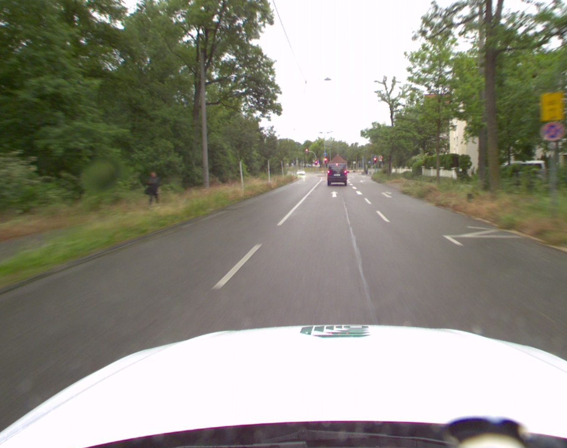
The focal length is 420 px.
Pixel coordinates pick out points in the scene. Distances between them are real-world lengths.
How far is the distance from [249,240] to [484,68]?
10.6 meters

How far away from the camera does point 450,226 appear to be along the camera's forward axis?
10.8 metres

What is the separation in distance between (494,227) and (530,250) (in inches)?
115

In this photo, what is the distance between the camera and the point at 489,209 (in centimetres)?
1215

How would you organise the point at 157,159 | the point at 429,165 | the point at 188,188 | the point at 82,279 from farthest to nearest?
the point at 429,165 → the point at 188,188 → the point at 157,159 → the point at 82,279

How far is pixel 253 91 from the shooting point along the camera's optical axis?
36.4 m

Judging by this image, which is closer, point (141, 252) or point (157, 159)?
point (141, 252)

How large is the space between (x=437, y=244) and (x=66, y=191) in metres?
17.7

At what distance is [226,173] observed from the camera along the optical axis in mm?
41619

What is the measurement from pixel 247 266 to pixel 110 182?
635 inches

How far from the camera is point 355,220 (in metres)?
12.2

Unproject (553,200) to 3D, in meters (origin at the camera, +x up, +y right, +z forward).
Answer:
(0.58, 6.99, 10.09)

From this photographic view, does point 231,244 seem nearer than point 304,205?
Yes

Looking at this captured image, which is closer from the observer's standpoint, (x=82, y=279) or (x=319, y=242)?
(x=82, y=279)

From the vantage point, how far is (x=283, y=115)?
36.9 meters

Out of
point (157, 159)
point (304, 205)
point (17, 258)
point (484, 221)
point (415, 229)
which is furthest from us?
point (157, 159)

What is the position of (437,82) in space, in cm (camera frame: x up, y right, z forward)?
(713, 797, 2007)

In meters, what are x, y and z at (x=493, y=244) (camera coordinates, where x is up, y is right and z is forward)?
(-0.43, 4.36, 8.34)

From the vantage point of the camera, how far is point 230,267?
6.91 metres

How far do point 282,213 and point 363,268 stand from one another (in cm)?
884

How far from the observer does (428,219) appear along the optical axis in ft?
41.0

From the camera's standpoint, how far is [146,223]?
12529 millimetres

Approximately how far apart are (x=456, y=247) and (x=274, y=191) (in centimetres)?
2456
